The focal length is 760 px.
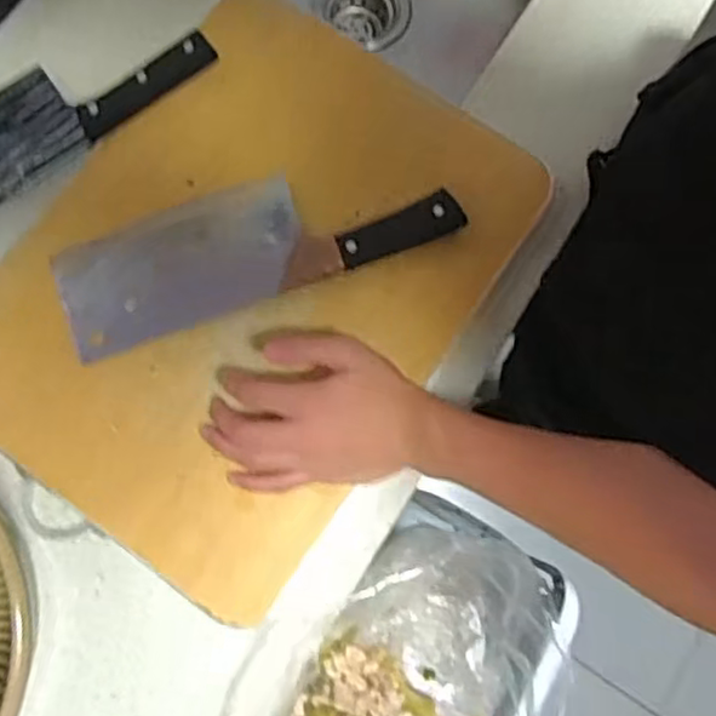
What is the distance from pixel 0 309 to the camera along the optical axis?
1.670 feet

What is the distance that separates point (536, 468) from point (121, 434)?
27.0cm

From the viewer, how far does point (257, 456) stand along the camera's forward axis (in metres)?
0.49

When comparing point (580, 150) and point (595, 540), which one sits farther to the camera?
point (580, 150)

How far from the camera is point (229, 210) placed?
540 millimetres

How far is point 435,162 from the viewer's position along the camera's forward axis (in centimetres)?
56.2

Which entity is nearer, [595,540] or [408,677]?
[595,540]

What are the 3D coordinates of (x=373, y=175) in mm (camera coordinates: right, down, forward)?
(11, -136, 555)

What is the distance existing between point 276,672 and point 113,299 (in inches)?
10.64

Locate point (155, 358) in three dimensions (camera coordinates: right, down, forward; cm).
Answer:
(-14.1, 0.0, 51.9)

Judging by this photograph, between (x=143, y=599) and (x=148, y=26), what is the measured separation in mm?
422

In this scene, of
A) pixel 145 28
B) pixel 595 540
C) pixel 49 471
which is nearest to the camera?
pixel 595 540

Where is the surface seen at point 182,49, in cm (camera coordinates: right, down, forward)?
(-12.9, -22.8, 53.3)

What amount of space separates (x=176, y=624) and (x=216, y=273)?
9.44 inches

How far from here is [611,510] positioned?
1.249ft

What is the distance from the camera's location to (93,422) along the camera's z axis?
0.51m

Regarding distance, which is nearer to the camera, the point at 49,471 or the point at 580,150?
the point at 49,471

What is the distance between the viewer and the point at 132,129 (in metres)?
0.53

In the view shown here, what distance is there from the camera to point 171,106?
539mm

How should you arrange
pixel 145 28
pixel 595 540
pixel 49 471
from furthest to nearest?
pixel 145 28, pixel 49 471, pixel 595 540

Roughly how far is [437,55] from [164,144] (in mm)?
407

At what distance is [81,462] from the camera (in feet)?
1.64

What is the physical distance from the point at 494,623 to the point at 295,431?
0.21 m
